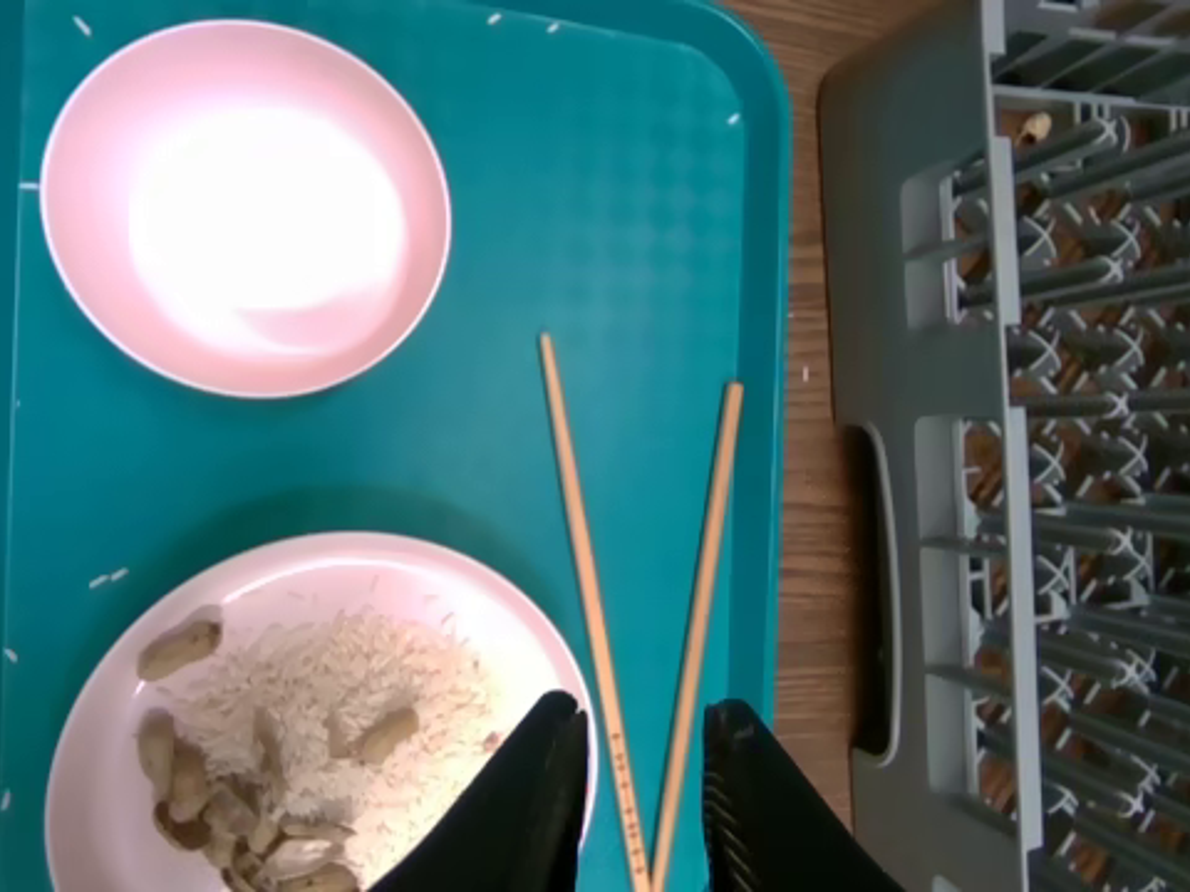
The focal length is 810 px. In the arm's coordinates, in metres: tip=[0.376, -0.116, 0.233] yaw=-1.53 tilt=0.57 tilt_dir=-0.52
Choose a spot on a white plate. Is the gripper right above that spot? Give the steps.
White plate: at (326, 573)
Going straight down, the gripper lands at: (452, 539)
Gap right in the image ≈ -0.047 m
Gap up in the image ≈ -0.012 m
Image right, in the arm's axes = (cos(yaw), sin(yaw)) = (cos(-1.53), sin(-1.53)) = (0.041, -0.999)
Image up, in the arm's axes = (-sin(yaw), cos(yaw)) = (0.999, 0.041)
Move = gap right × image right + gap up × image up = -0.047 × (0.041, -0.999) + (-0.012) × (0.999, 0.041) = (-0.014, 0.046) m
New position = tip + move = (0.376, -0.116) + (-0.014, 0.046) = (0.362, -0.070) m
Distance to move = √((-0.014)² + 0.046²) = 0.048 m
Lined up (within 0.02 m)? 0.048 ≥ 0.02, so no
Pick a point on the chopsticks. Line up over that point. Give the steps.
Chopsticks: at (588, 573)
Going straight down, the gripper lands at: (452, 539)
Gap right in the image ≈ 0.055 m
Gap up in the image ≈ -0.015 m
Image right, in the arm's axes = (cos(yaw), sin(yaw)) = (cos(-1.53), sin(-1.53)) = (0.041, -0.999)
Image up, in the arm's axes = (-sin(yaw), cos(yaw)) = (0.999, 0.041)
Move = gap right × image right + gap up × image up = 0.055 × (0.041, -0.999) + (-0.015) × (0.999, 0.041) = (-0.013, -0.056) m
New position = tip + move = (0.376, -0.116) + (-0.013, -0.056) = (0.363, -0.172) m
Distance to move = √((-0.013)² + (-0.056)²) = 0.057 m
Lined up already (within 0.02 m)? 0.057 ≥ 0.02, so no
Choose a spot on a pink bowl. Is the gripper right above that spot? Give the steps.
Pink bowl: at (244, 204)
Going straight down, the gripper lands at: (452, 539)
Gap right in the image ≈ -0.076 m
Gap up in the image ≈ 0.122 m
Image right, in the arm's axes = (cos(yaw), sin(yaw)) = (cos(-1.53), sin(-1.53)) = (0.041, -0.999)
Image up, in the arm's axes = (-sin(yaw), cos(yaw)) = (0.999, 0.041)
Move = gap right × image right + gap up × image up = -0.076 × (0.041, -0.999) + 0.122 × (0.999, 0.041) = (0.119, 0.081) m
New position = tip + move = (0.376, -0.116) + (0.119, 0.081) = (0.495, -0.035) m
Distance to move = √(0.119² + 0.081²) = 0.144 m
Lined up (within 0.02 m)? 0.144 ≥ 0.02, so no
